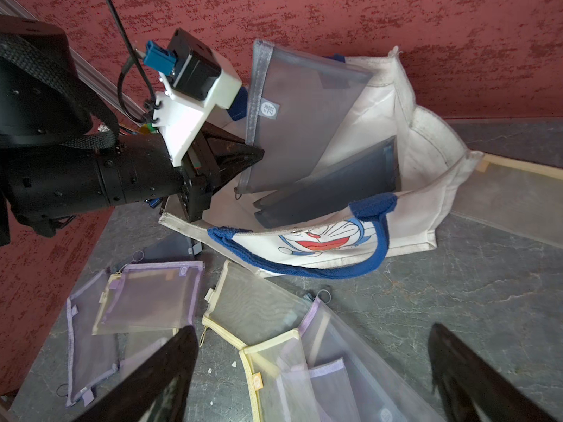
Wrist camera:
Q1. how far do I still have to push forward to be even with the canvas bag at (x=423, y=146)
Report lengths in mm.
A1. ~176 mm

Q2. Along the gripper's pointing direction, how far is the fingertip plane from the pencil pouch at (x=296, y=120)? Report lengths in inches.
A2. ~8.7 in

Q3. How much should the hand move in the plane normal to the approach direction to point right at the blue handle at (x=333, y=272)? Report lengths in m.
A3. 0.035 m right, then 0.146 m down

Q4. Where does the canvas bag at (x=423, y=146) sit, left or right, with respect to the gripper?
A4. right

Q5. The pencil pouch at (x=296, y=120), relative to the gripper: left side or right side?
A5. left

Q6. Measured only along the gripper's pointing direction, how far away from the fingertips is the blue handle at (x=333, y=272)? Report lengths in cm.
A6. ~20.6 cm

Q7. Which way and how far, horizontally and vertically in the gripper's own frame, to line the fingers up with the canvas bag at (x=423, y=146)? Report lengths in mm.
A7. 114 mm right, then 33 mm up

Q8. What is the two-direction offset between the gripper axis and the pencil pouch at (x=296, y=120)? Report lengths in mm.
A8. 15 mm left, then 49 mm up

